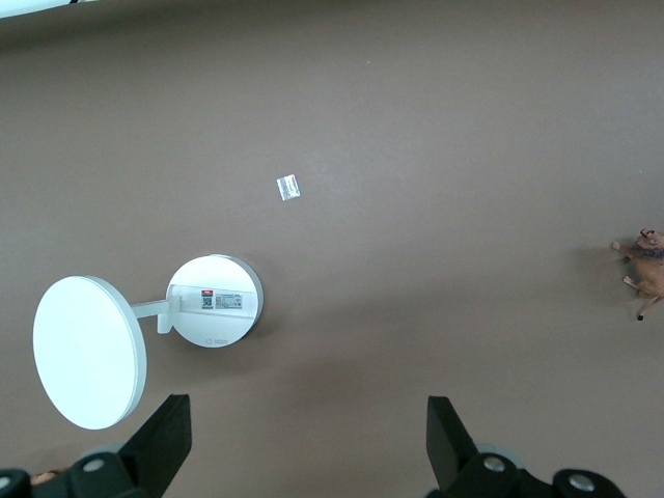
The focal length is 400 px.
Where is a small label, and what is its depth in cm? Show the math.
Pixel: (224, 301)
Edge pixels: (215, 301), (242, 301)
Span in the image = 242 - 215 = 27 px
True span ~ 3.4 cm
Distance from the camera = focal length * true span / span in the image = 400 * 3.4 / 27 = 50.4 cm
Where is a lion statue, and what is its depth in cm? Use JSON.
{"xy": [646, 251], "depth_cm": 48.9}
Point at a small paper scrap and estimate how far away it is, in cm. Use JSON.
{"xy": [288, 189], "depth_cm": 53.5}
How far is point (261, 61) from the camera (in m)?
0.526
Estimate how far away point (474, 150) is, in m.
0.531
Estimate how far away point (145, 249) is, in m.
0.540
